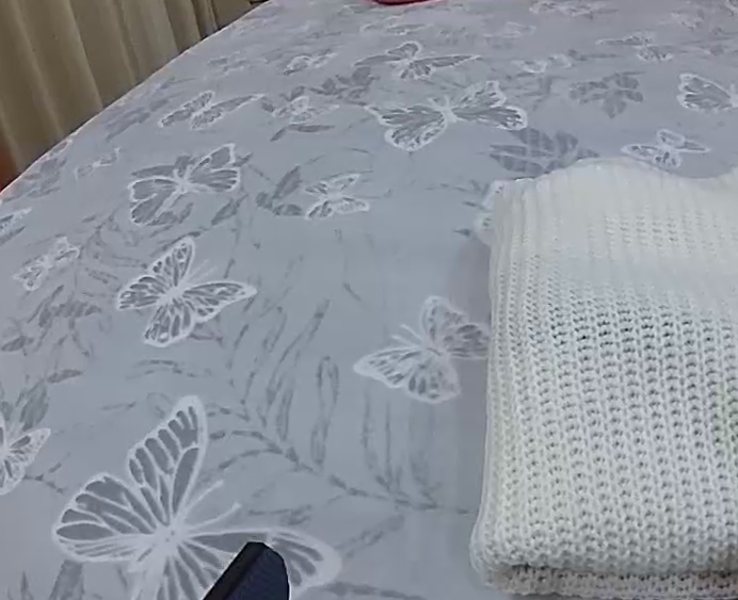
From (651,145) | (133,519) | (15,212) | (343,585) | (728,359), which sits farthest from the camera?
(15,212)

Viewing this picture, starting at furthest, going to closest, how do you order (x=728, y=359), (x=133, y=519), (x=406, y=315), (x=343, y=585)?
(x=406, y=315) → (x=133, y=519) → (x=343, y=585) → (x=728, y=359)

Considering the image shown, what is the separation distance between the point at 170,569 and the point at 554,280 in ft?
0.697

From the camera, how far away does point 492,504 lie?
0.212 metres

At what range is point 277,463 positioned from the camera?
0.309 m

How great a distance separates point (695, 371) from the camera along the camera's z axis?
0.689 feet

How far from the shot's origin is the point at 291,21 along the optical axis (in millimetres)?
1081

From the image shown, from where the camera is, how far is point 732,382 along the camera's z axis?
201 millimetres

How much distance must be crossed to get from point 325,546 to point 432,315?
0.152 metres

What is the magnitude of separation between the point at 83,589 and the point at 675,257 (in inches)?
12.38

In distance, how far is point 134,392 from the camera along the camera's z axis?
0.374 metres

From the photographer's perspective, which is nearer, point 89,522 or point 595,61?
point 89,522

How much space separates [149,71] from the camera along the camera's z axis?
72.43 inches

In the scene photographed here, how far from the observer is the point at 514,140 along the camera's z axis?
21.16 inches

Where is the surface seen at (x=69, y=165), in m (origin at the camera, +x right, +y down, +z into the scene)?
(-0.372, -0.165, 0.733)

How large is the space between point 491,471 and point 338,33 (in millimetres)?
863

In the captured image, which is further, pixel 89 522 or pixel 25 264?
pixel 25 264

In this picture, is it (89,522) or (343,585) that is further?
(89,522)

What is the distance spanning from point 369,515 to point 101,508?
14.6cm

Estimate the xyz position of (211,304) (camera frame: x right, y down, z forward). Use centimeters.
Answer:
(-10.5, 0.2, 42.7)

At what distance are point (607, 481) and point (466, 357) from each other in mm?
145

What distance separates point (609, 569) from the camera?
19.3cm

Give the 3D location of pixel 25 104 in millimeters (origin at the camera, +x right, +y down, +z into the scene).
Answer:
(-879, -485, 1424)
